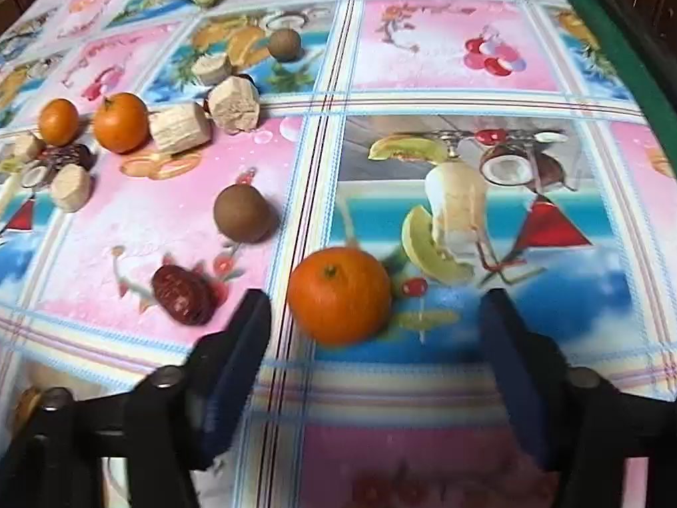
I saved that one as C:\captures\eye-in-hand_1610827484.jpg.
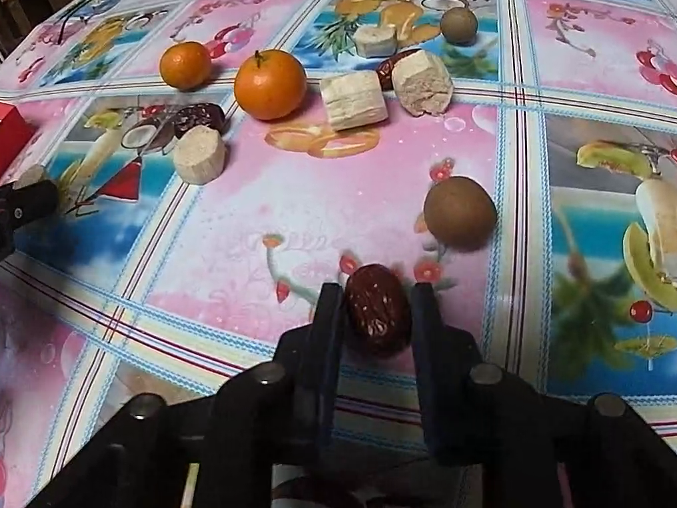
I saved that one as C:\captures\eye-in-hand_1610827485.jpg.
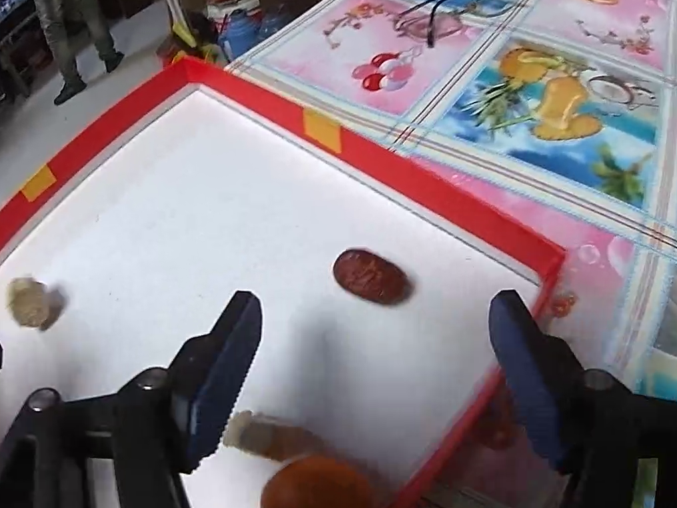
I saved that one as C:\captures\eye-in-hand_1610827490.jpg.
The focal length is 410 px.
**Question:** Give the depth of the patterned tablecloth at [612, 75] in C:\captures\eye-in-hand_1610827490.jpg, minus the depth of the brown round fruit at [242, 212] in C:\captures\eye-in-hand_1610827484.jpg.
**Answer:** 9.0 cm

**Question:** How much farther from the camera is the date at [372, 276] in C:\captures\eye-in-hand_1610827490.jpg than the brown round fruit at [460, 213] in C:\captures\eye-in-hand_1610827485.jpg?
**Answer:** 2.8 cm

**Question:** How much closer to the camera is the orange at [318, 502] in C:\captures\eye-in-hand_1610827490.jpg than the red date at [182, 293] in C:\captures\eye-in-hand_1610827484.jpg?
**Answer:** 4.8 cm

